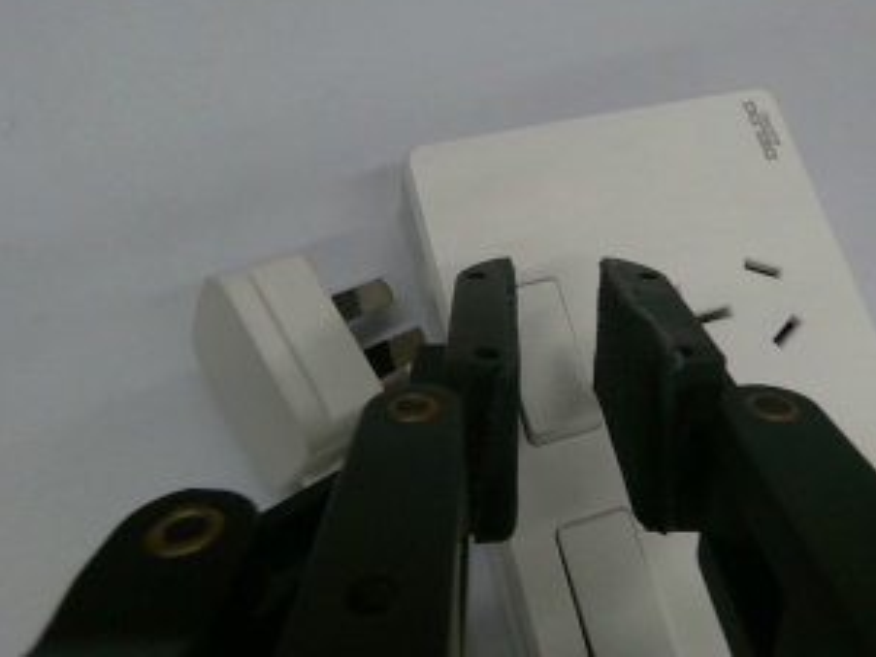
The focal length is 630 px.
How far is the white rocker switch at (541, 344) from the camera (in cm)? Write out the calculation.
Physical size ~ 2.9 cm
Endpoints: (525, 282), (566, 434)
Size in pixels = sqrt((566 - 525)**2 + (434 - 282)**2) = 157 px
Depth = focal length * physical size / size in pixels = 630 * 2.9 / 157 = 11.6 cm
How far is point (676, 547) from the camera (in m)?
0.110
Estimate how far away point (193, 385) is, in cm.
13.0
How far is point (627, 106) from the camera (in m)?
0.165
